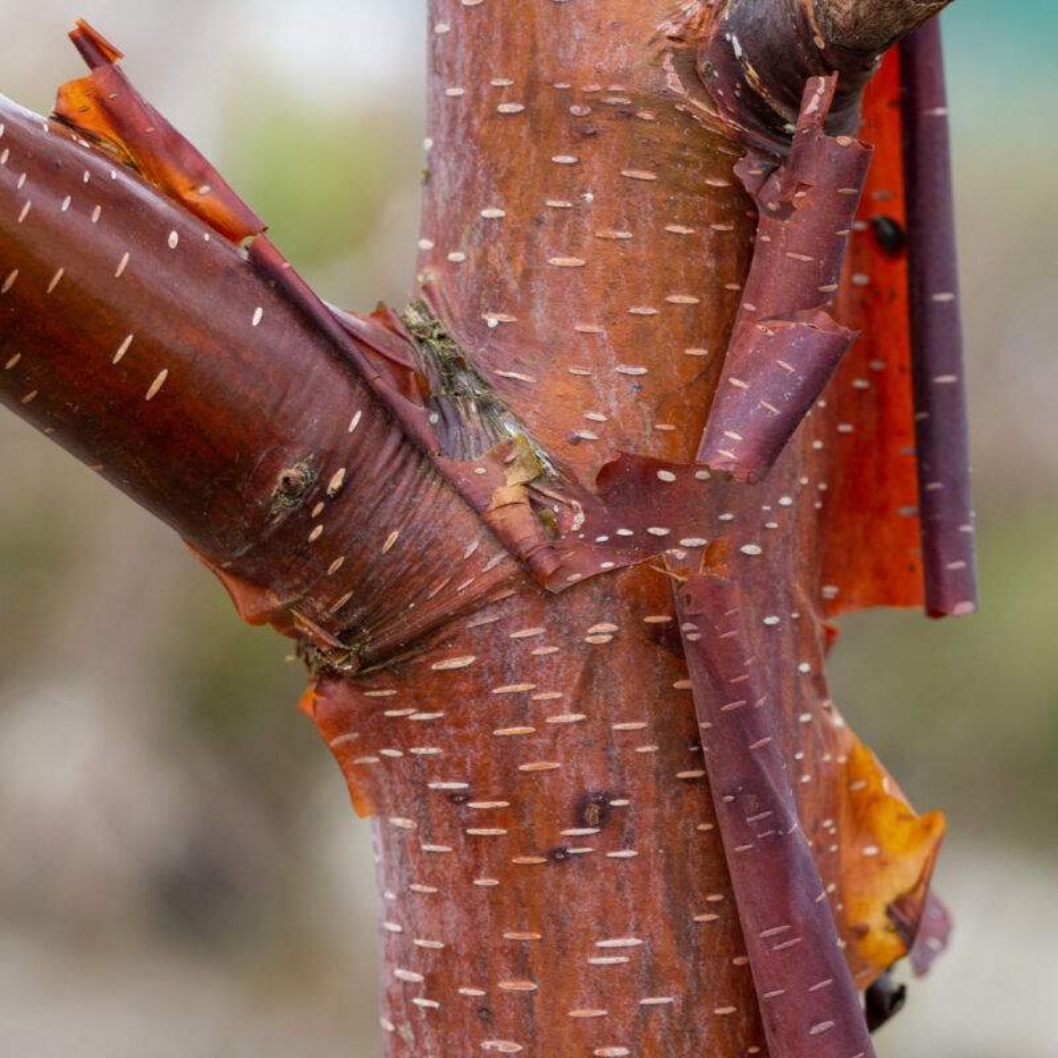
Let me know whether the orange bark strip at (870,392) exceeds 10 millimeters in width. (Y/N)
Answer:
Y.
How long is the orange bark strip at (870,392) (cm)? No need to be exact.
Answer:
Looks like 13 centimeters.
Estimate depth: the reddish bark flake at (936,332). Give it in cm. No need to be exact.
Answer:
Roughly 43 centimeters from the viewpoint.
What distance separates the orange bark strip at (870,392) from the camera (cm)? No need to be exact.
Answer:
Roughly 44 centimeters from the viewpoint.
